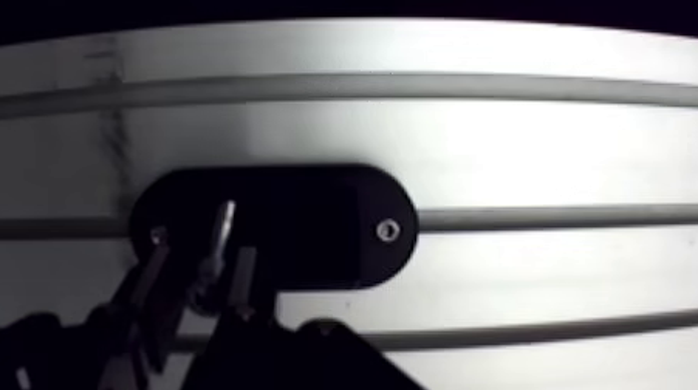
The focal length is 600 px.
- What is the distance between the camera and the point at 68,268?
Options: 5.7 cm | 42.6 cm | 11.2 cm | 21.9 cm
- 21.9 cm
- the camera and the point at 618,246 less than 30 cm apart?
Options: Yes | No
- Yes
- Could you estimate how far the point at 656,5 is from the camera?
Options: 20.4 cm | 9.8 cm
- 20.4 cm
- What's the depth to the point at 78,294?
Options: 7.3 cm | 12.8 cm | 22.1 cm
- 22.1 cm
